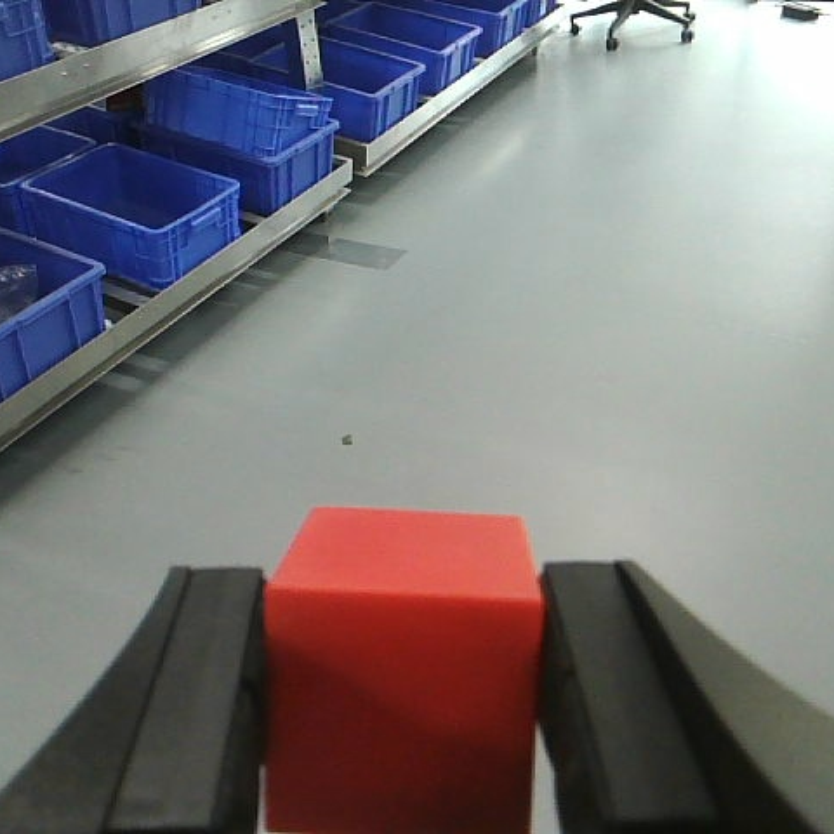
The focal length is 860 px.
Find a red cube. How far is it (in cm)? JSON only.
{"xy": [405, 615], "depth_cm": 10.3}
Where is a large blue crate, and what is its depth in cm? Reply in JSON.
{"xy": [92, 209], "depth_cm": 200.3}
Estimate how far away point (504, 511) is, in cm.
160.4
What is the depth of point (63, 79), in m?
1.64
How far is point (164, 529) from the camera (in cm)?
162.1
